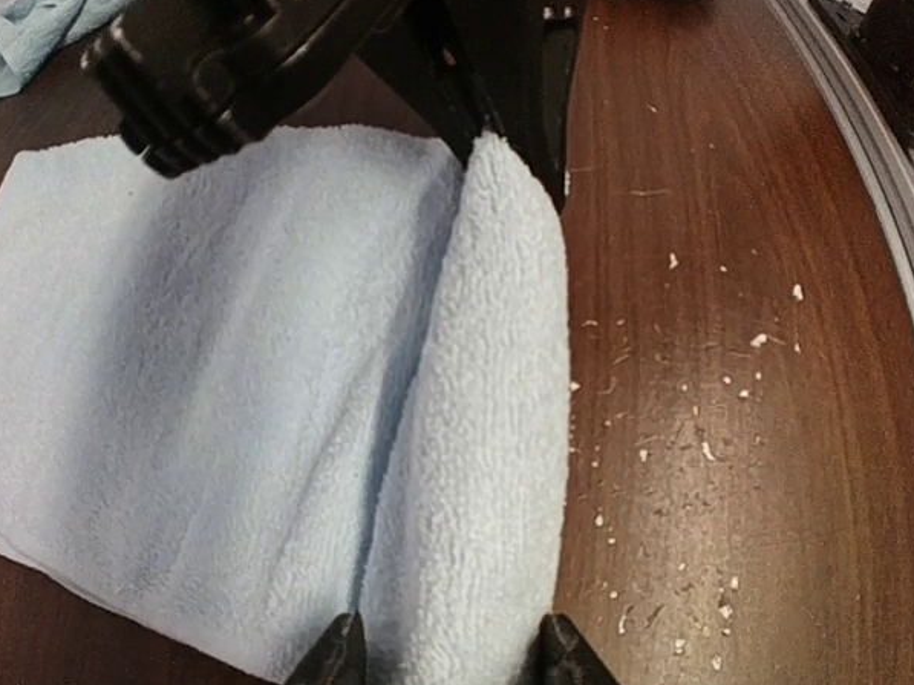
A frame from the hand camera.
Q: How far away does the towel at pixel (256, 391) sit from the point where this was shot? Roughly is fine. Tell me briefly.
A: Its depth is about 136 millimeters.
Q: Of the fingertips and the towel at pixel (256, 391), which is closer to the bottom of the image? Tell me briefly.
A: The fingertips are nearer the bottom of the image than the towel at pixel (256, 391).
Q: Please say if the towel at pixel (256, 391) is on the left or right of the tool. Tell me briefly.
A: Left.
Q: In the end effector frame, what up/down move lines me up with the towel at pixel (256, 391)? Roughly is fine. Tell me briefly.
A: Target offset 26 millimeters up.
